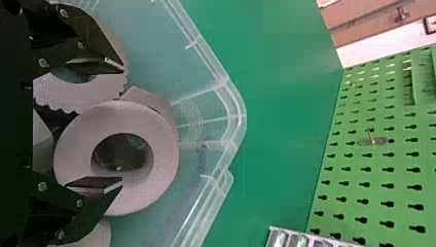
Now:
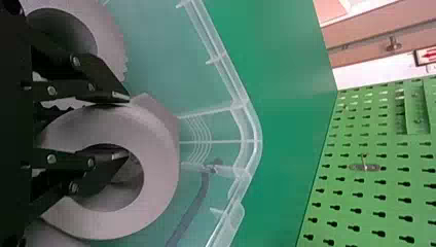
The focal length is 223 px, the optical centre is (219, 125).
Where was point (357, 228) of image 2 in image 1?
[366, 201]
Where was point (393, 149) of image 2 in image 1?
[401, 121]
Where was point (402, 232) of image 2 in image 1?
[411, 200]
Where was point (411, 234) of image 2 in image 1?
[420, 201]
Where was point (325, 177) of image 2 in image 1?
[333, 155]
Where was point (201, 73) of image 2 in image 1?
[183, 59]
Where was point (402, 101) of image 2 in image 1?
[410, 72]
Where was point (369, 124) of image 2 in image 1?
[376, 98]
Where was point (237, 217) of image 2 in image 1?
[226, 182]
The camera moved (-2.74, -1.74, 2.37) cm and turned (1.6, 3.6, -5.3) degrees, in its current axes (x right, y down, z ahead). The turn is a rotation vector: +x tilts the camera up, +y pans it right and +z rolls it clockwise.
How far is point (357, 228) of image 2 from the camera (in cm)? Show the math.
Same point in image 1: (366, 201)
Lens distortion: small
Corrected for the turn = (366, 201) rotated by (-1.6, -3.6, 5.3) degrees = (341, 217)
Disparity in x = 341 - 357 = -16 px
Pixels from centre = 341 - 219 = 122 px
Depth = (focal length * move right - pixels from centre * move ahead) / disparity = (223 * (-2.74) - 122 * 2.37) / (-16) = (-611.02 - 289.14) / (-16) = -900.16 / (-16) = 56.3 cm
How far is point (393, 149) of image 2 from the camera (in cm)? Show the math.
Same point in image 1: (401, 121)
Lens distortion: small
Corrected for the turn = (401, 121) rotated by (-1.6, -3.6, 5.3) degrees = (378, 143)
Disparity in x = 378 - 393 = -15 px
Pixels from centre = 378 - 219 = 159 px
Depth = (focal length * move right - pixels from centre * move ahead) / disparity = (223 * (-2.74) - 159 * 2.37) / (-15) = (-611.02 - 376.83) / (-15) = -987.85 / (-15) = 65.9 cm
